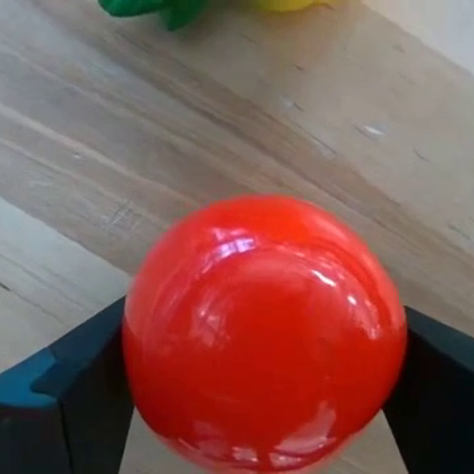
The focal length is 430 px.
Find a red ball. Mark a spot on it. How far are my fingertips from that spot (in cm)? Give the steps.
Where the fingertips would meet: at (256, 311), depth ≈ 10.9 cm
Red ball: at (263, 333), depth ≈ 7.3 cm
Forward = object depth − fingertip depth = 7.3 − 10.9 = -3.6 cm
Right of the fingertips ≈ -0.2 cm
Down from the fingertips ≈ -0.2 cm
Straight-line distance = √(forward² + right² + down²) = √((-3.6)² + (-0.2)² + (-0.2)²) = 3.6 cm
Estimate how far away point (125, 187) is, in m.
0.108
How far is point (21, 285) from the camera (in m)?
0.110
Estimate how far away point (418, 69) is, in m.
0.107
